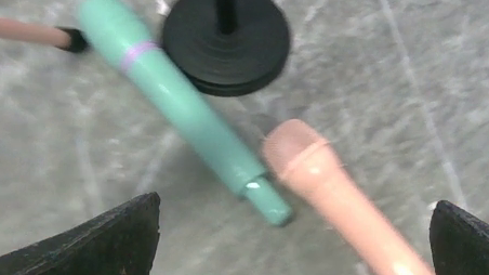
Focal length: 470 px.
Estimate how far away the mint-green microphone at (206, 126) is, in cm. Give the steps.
Actual span ≈ 23.6 cm
Edge pixels: (85, 0), (291, 214)
Span in the image = sqrt((291 - 85)^2 + (214 - 0)^2) = 297 px
Distance from the camera = focal length * actual span / span in the image = 470 * 23.6 / 297 = 37.3 cm
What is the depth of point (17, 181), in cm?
34.4
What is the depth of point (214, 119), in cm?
35.7
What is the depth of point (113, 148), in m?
0.366
